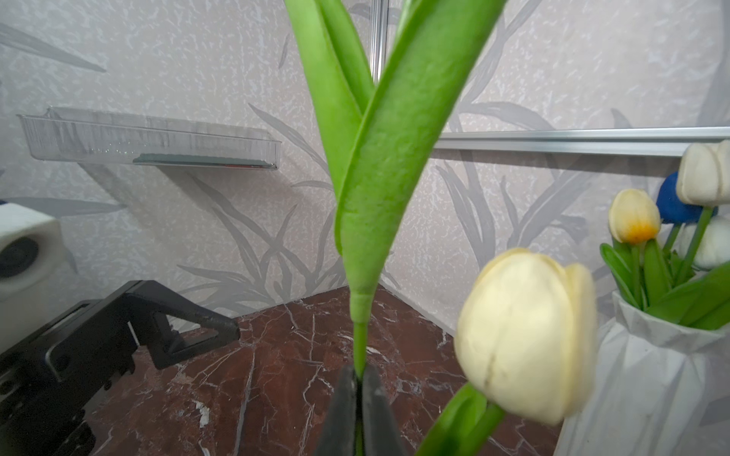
Prompt: How much more forward travel do the fingers need to be level with the white vase at pixel (640, 417) (metres)?
Response: 0.071

Prompt: left/right + up/down from the tool axis to the white vase at pixel (640, 417)
Measure in metres. Positive means right and up.
Response: 0.258, -0.156

Prompt: Which way and how far, horizontally and vertically, to line the fingers up with the cream tulip at pixel (526, 328) (metres)? Positive means right and up.
Response: 0.044, 0.037

Prompt: In the gripper frame, what's the up/down move from the current aim to the thin green tulip stem at pixel (477, 442) (metres)? Count up as positive.
Response: -0.018

Prompt: Horizontal alignment with the thin green tulip stem at pixel (477, 442) requires moving which way, left or right?
Response: right

